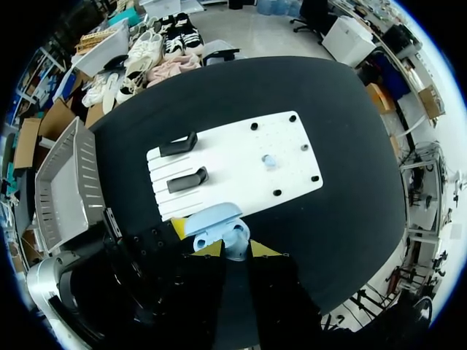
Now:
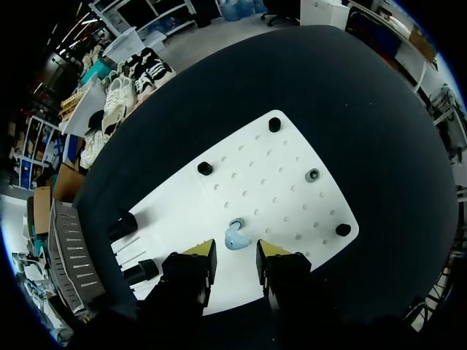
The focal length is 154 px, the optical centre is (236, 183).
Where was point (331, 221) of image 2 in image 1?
[309, 172]
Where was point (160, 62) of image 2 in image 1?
[196, 32]
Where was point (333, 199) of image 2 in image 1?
[312, 162]
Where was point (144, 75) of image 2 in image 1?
[178, 39]
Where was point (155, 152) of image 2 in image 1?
[215, 106]
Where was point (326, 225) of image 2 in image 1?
[306, 173]
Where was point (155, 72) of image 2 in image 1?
[189, 40]
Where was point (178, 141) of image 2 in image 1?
[234, 106]
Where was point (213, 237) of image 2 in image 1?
[249, 163]
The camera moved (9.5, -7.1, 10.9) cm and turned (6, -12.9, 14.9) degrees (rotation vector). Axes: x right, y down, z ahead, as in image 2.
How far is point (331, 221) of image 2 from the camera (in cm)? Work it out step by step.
Same point in image 1: (309, 172)
Lens distortion: too large to triangulate
Estimated depth ≈ 12.2 cm
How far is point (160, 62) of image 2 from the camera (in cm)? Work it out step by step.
Same point in image 1: (196, 32)
Lens distortion: too large to triangulate
Estimated depth ≈ 48.0 cm
